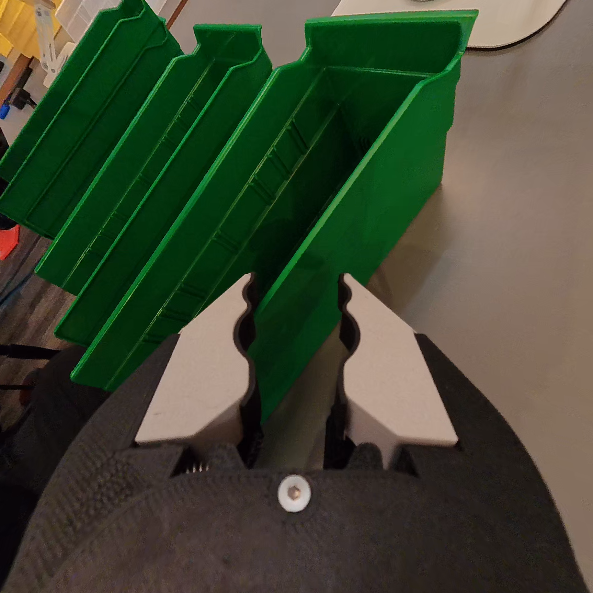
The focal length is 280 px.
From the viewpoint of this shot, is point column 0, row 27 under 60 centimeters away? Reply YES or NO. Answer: NO
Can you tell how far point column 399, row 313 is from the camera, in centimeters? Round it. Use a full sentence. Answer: Looking through the camera, point column 399, row 313 is about 20 centimeters away.
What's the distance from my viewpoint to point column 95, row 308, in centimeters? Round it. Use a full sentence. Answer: The z-distance from the camera to point column 95, row 308 is 23 centimeters.
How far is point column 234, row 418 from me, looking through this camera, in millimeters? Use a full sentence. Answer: Point column 234, row 418 is at a depth of 68 millimeters.
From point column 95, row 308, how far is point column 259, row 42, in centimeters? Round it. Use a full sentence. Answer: The straight-line distance between point column 95, row 308 and point column 259, row 42 is 24 centimeters.
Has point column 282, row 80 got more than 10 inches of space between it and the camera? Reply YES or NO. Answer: NO
